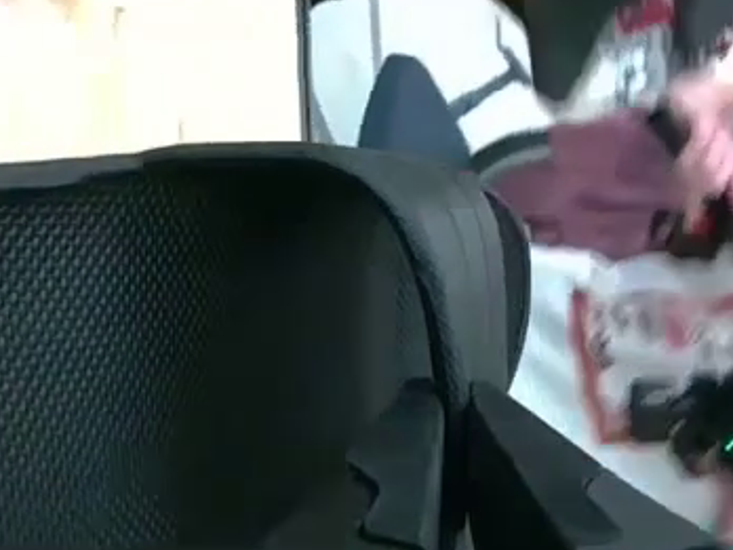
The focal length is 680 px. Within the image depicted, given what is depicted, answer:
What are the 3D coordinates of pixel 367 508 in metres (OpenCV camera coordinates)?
(0.000, 0.022, 0.064)

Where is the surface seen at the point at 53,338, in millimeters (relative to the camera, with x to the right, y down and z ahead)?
(-54, 11, 118)

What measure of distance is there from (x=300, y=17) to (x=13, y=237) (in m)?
0.50

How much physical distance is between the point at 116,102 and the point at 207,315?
303 mm

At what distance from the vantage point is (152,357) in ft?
0.41

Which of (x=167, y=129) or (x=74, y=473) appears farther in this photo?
(x=167, y=129)

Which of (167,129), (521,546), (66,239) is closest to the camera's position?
(521,546)

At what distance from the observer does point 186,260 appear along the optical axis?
125mm

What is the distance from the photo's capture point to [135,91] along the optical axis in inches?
15.92

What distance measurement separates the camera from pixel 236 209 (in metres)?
0.13

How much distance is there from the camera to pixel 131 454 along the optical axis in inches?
5.00

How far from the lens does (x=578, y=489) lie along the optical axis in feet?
0.22

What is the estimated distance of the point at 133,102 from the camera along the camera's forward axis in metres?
0.40

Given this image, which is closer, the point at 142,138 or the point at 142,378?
the point at 142,378

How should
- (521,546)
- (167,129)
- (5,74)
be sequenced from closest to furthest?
(521,546), (5,74), (167,129)

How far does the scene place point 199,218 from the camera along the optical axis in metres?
0.12

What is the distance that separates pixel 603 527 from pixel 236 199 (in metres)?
0.09

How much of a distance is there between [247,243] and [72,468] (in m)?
0.05

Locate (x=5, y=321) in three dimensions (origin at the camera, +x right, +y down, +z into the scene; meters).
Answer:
(-0.060, 0.008, 0.115)

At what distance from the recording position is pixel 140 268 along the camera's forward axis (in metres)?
0.12

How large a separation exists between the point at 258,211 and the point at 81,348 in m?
0.04

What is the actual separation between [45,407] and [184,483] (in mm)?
30
